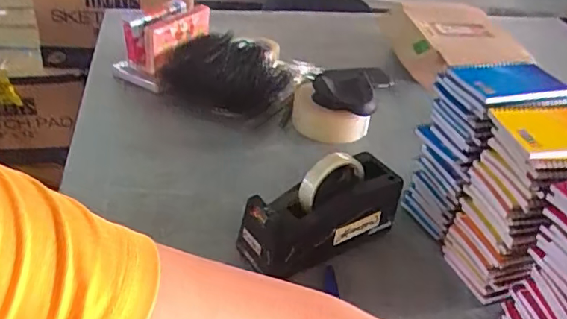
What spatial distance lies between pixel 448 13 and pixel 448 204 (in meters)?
0.942

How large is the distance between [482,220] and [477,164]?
0.069 m

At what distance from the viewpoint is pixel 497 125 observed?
0.611 metres

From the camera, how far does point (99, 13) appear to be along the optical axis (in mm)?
1938

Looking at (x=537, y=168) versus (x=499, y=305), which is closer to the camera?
(x=537, y=168)

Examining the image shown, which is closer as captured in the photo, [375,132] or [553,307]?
[553,307]

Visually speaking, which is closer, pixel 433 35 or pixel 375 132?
pixel 375 132

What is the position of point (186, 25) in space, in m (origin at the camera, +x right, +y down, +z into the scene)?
(-0.201, -0.278, 1.126)

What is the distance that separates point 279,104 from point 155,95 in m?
0.246

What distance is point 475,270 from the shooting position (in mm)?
673

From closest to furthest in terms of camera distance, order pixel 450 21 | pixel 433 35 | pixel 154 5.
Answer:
pixel 433 35 → pixel 450 21 → pixel 154 5

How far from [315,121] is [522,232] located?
0.460 m

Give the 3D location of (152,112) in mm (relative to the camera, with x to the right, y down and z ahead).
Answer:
(-253, -90, 1045)

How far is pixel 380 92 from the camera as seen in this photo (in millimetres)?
1155

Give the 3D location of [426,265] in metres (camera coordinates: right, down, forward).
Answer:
(0.199, 0.148, 0.756)

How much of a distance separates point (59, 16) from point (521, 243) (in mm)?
1927

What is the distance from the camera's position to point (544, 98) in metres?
0.685

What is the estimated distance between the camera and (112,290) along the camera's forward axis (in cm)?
22.3

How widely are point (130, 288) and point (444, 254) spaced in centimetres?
57.9

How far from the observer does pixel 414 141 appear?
1.041 meters

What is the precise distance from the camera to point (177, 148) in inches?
36.39

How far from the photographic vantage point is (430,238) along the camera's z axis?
75.5 centimetres

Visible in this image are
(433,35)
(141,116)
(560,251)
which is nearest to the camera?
(560,251)
